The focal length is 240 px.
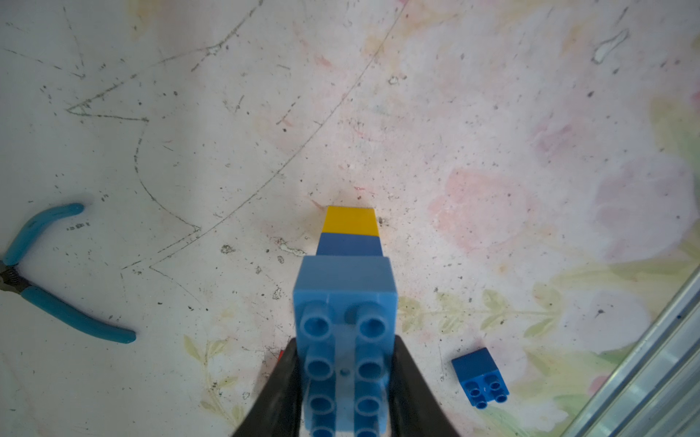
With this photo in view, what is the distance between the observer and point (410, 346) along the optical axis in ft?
0.69

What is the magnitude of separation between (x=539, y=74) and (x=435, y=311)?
6.40 inches

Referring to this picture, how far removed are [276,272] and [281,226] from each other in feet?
0.12

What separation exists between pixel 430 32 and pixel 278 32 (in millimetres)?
82

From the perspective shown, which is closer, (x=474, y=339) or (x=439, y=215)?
(x=439, y=215)

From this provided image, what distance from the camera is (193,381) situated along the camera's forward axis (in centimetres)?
23.5

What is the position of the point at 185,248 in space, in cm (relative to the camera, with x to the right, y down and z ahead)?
(-11.9, 2.5, 18.3)

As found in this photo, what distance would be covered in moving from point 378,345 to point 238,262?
0.14m

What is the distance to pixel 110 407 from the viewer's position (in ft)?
0.83

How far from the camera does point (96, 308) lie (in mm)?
207

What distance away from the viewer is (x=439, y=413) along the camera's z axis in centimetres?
6.1

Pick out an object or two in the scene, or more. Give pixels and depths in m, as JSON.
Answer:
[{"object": "dark blue square", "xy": [480, 376], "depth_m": 0.194}, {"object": "light blue oblong brick", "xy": [345, 288], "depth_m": 0.074}]

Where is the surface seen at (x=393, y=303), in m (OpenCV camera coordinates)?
(0.014, 0.025, 0.074)

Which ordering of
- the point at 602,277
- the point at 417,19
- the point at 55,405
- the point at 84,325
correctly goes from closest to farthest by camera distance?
the point at 417,19 → the point at 602,277 → the point at 84,325 → the point at 55,405

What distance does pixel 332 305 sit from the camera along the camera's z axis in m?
0.07

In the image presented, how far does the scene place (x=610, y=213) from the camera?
16.4cm

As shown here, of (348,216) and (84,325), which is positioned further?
(84,325)

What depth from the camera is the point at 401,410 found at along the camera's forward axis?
2.85 inches
